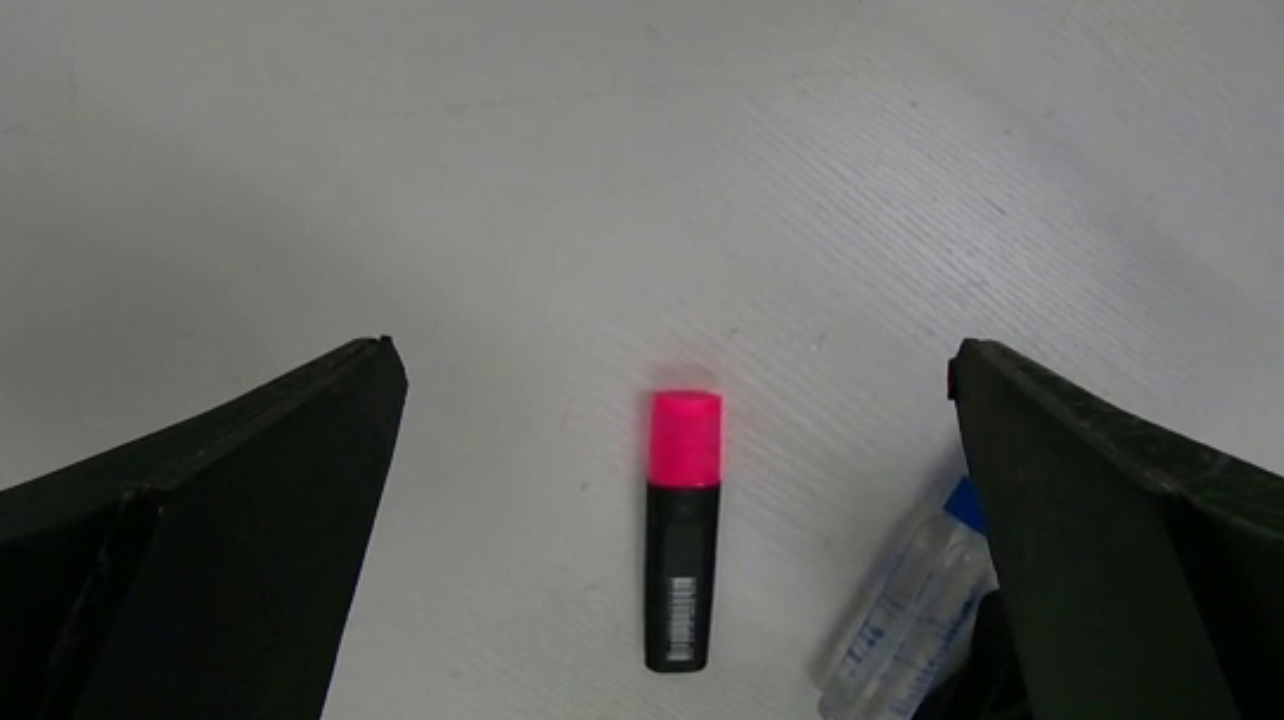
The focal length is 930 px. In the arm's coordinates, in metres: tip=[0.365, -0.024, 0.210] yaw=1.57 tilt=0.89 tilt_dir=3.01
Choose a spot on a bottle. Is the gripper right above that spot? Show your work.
Bottle: at (908, 645)
Where the gripper would land: (615, 297)
Gap right in the picture ≈ 0.108 m
Gap up in the picture ≈ -0.134 m
Picture right, in the arm's axes = (cos(yaw), sin(yaw)) = (cos(1.57), sin(1.57)) = (0.001, 1.000)
Picture up, in the arm's axes = (-sin(yaw), cos(yaw)) = (-1.000, 0.001)
Move = gap right × picture right + gap up × picture up = 0.108 × (0.001, 1.000) + (-0.134) × (-1.000, 0.001) = (0.134, 0.108) m
New position = tip + move = (0.365, -0.024) + (0.134, 0.108) = (0.499, 0.084) m
Distance to move = √(0.134² + 0.108²) = 0.172 m
Lined up (within 0.02 m)? 0.172 ≥ 0.02, so no
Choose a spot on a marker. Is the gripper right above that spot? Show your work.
Marker: at (683, 415)
Where the gripper would land: (615, 297)
Gap right in the picture ≈ 0.024 m
Gap up in the picture ≈ -0.043 m
Picture right, in the arm's axes = (cos(yaw), sin(yaw)) = (cos(1.57), sin(1.57)) = (0.001, 1.000)
Picture up, in the arm's axes = (-sin(yaw), cos(yaw)) = (-1.000, 0.001)
Move = gap right × picture right + gap up × picture up = 0.024 × (0.001, 1.000) + (-0.043) × (-1.000, 0.001) = (0.043, 0.024) m
New position = tip + move = (0.365, -0.024) + (0.043, 0.024) = (0.408, 0.000) m
Distance to move = √(0.043² + 0.024²) = 0.049 m
Lined up (within 0.02 m)? 0.049 ≥ 0.02, so no
